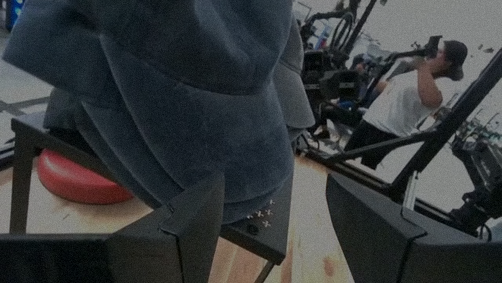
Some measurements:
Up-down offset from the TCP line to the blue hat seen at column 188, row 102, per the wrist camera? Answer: 0.024m up
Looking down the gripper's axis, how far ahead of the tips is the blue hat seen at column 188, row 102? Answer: 0.071m
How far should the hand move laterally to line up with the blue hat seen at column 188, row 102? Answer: 0.053m left
